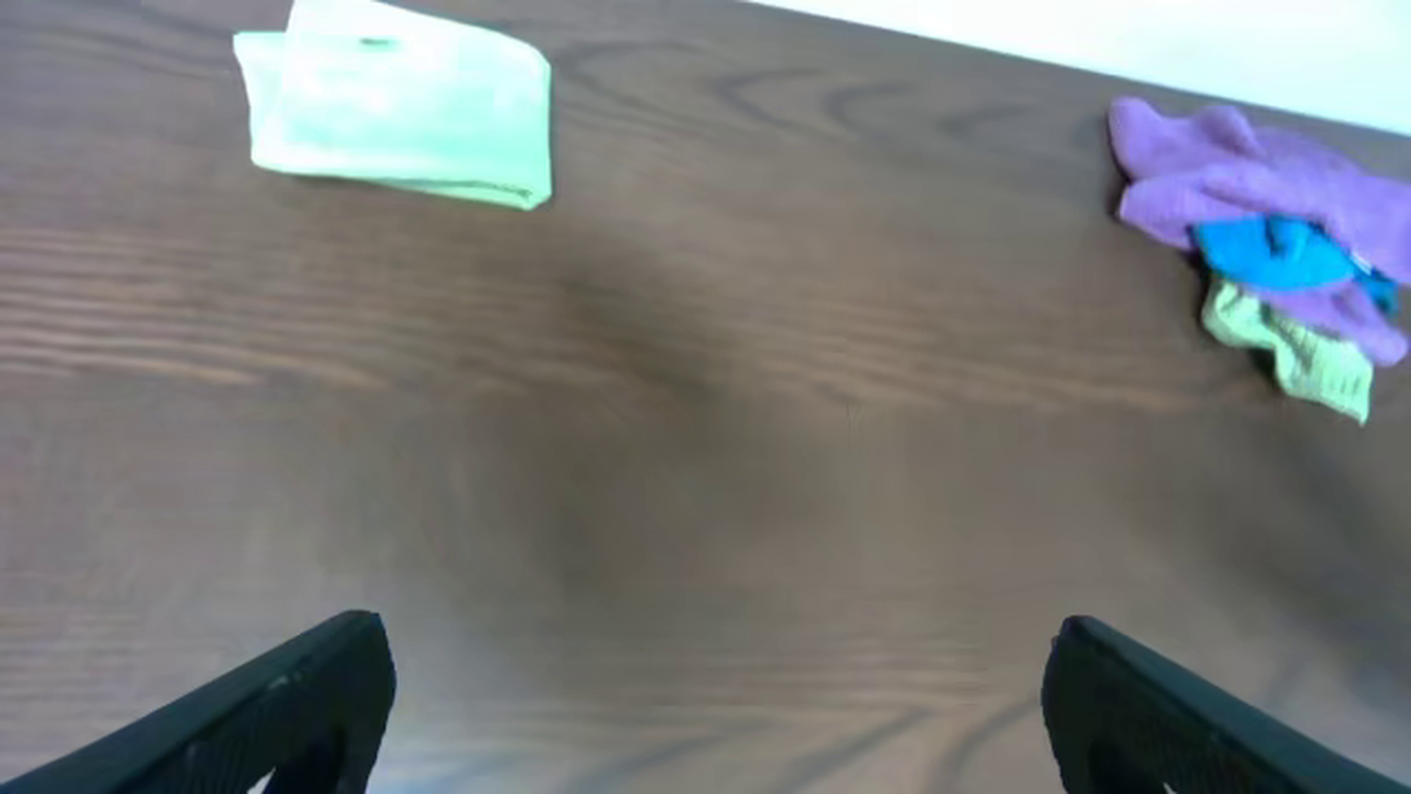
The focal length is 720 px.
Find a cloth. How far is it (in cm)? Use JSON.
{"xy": [1319, 362], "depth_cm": 55.2}
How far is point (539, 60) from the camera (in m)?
0.450
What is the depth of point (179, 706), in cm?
6.7
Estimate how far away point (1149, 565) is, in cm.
46.9
